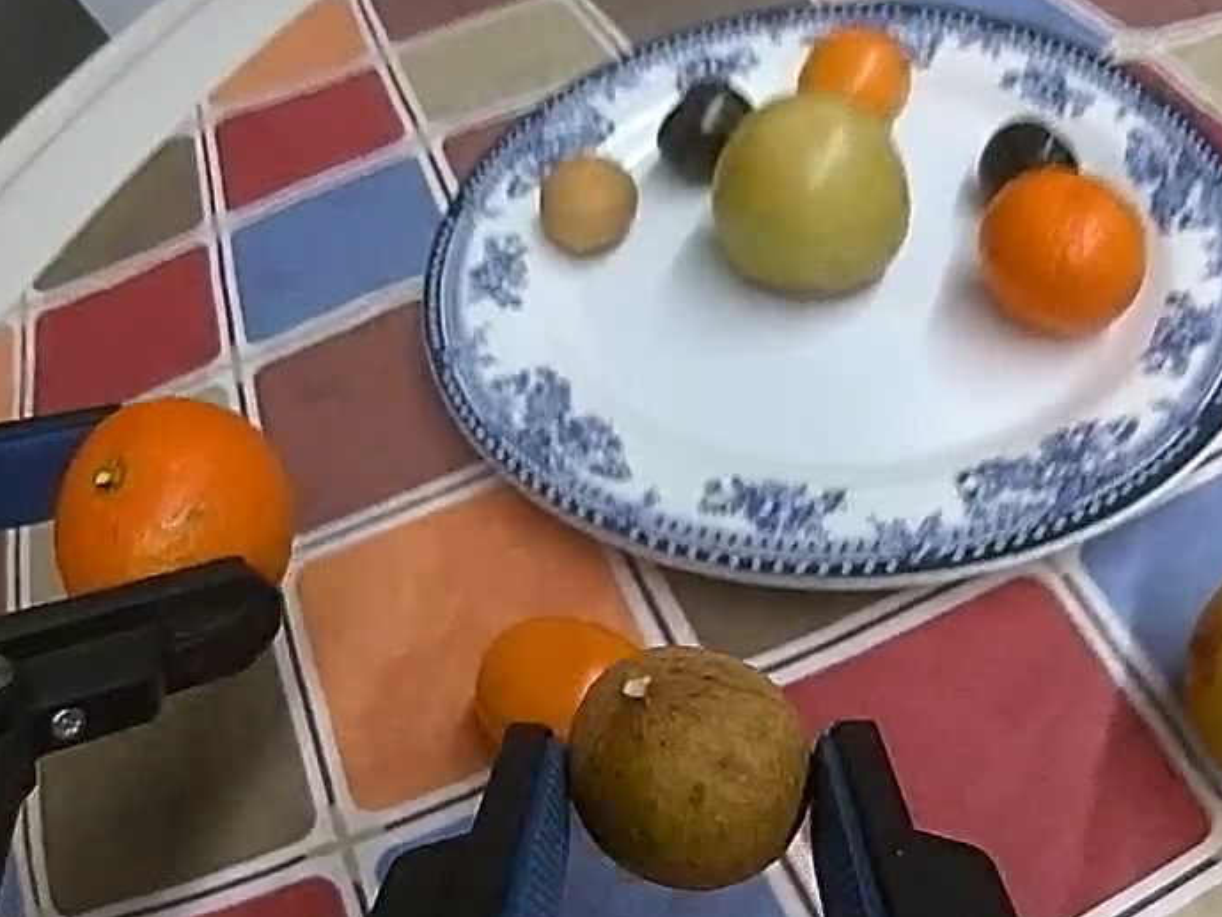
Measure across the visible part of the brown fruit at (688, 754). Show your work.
Physical span: about 2.7 cm
Opposite edges: (688, 648), (688, 889)
Apparent span = 889 - 648 = 241 px
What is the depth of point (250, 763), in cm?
21.1
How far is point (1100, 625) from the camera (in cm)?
20.5
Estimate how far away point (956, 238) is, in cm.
27.5
